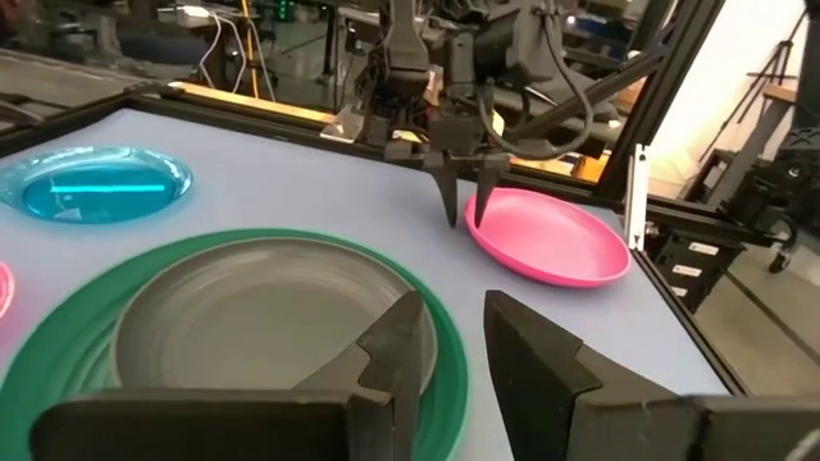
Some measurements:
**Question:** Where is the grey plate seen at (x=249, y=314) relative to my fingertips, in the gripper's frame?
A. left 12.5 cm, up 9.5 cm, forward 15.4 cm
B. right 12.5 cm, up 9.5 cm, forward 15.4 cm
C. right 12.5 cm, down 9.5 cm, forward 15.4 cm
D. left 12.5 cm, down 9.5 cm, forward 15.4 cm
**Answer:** D

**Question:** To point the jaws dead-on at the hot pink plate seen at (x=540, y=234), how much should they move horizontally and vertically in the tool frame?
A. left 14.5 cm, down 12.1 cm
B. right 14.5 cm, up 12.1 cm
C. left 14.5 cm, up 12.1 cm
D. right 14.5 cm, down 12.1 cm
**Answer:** D

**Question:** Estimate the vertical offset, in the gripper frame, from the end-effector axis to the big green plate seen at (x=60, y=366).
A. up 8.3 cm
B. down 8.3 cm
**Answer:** B

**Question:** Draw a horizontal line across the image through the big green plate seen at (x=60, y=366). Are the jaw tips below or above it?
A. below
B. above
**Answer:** B

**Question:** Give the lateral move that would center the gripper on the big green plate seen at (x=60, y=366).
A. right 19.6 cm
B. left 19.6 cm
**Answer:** B

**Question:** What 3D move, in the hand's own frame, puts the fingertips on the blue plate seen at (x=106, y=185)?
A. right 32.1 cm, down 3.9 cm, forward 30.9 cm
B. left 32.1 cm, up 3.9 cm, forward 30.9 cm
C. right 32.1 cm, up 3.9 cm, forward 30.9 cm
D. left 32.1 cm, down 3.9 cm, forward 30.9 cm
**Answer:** D

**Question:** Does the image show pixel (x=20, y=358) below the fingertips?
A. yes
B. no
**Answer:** A

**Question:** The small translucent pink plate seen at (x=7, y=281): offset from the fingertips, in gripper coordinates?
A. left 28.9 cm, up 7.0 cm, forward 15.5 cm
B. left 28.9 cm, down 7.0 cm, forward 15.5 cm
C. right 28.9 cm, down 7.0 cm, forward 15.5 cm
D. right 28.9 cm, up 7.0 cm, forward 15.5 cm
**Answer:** B

